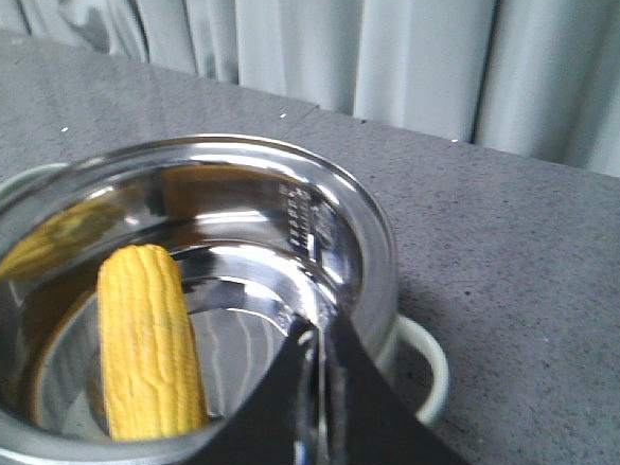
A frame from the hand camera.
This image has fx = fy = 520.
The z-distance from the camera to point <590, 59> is 53 centimetres.
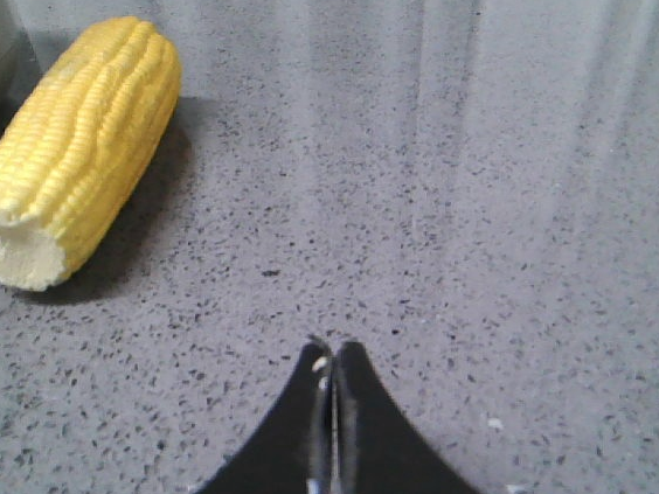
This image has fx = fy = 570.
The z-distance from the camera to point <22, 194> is 17 centimetres.
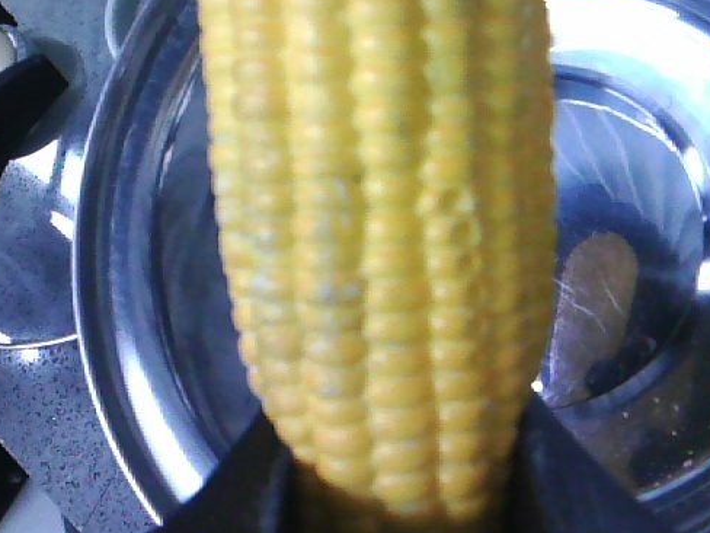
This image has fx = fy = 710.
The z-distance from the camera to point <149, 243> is 23 centimetres.
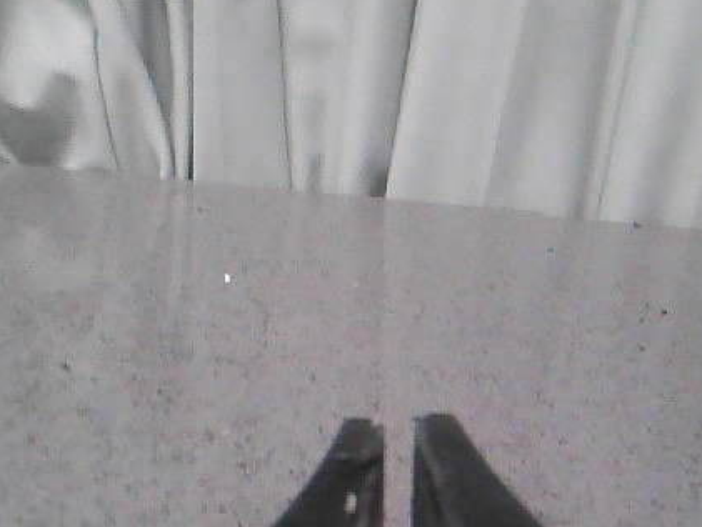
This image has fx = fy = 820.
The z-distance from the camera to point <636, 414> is 36 centimetres.
